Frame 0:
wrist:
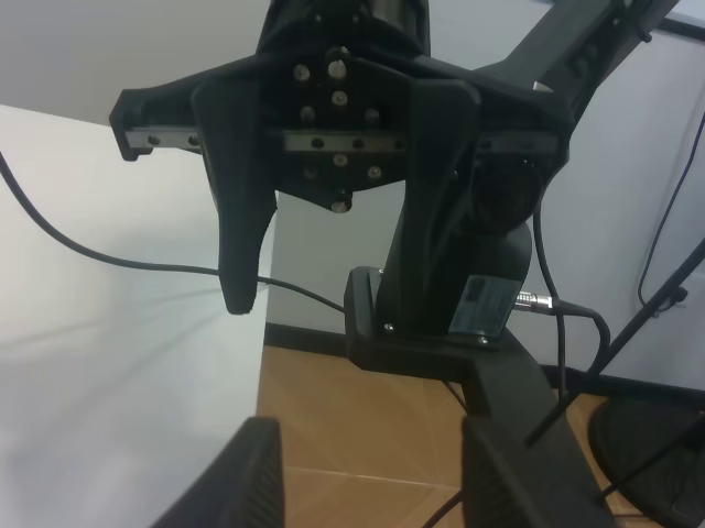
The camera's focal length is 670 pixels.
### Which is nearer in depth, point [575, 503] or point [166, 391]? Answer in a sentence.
The nearer one is point [575, 503].

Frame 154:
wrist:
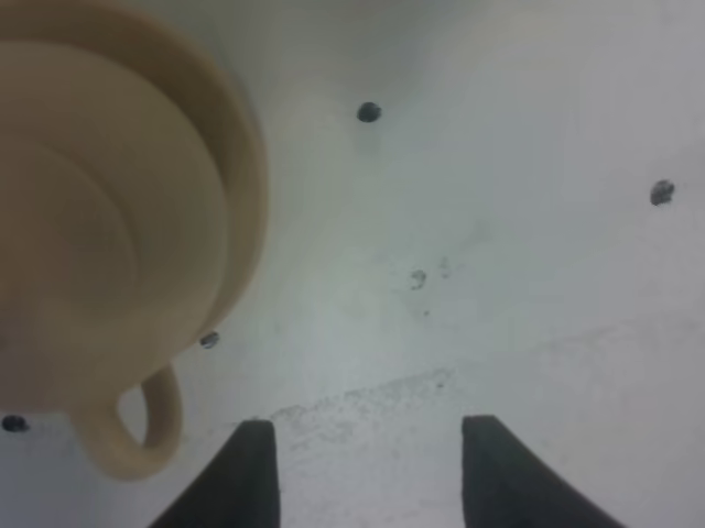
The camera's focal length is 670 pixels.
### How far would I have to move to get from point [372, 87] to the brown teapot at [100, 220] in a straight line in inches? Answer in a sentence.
It's about 3.6 inches.

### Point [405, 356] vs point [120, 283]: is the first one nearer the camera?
no

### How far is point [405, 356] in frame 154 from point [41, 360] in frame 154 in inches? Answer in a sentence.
I'd say 4.5 inches.

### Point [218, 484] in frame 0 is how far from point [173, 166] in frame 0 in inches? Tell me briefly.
Roughly 21.0 inches in a straight line.

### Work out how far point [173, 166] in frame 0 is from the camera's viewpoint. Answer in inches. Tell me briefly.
About 23.5 inches from the camera.

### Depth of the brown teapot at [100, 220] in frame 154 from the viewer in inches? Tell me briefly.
5.5 inches or so.

